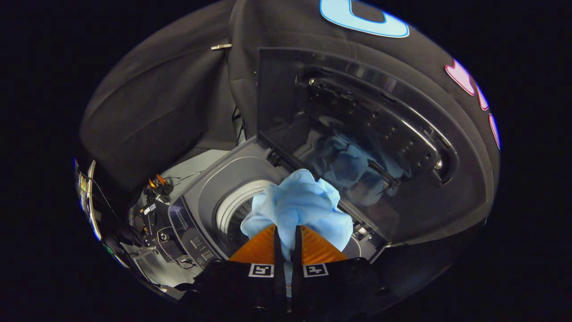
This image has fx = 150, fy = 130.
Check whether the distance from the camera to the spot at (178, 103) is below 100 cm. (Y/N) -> Y
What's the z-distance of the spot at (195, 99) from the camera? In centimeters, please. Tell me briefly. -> The depth of the spot at (195, 99) is 63.6 cm.
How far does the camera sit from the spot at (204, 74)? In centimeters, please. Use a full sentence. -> The range from the camera to the spot at (204, 74) is 53.7 cm.
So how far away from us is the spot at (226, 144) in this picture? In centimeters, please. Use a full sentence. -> In this image, the depth of the spot at (226, 144) is roughly 103.5 cm.
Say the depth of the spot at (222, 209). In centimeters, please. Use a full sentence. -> In camera coordinates, the spot at (222, 209) has a depth of 29.0 cm.
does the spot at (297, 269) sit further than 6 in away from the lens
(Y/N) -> N
